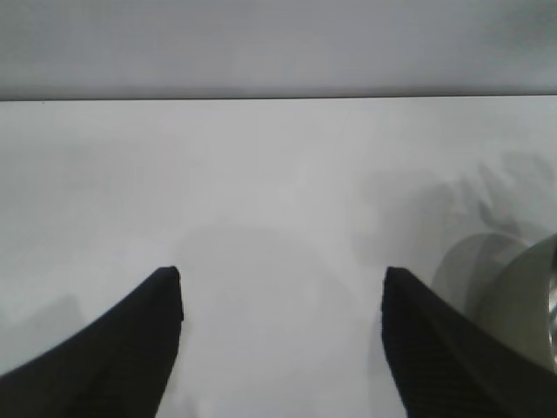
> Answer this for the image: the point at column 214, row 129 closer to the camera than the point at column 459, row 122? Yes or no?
Yes.
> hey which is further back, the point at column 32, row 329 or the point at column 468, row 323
point at column 32, row 329
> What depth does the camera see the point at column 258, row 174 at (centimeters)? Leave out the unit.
31.2
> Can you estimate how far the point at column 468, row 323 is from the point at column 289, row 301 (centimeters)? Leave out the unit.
20.4
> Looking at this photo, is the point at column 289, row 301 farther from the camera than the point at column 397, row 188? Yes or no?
No.
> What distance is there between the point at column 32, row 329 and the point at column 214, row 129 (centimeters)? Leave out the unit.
16.5
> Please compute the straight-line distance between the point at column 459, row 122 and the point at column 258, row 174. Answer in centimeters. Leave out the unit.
26.2
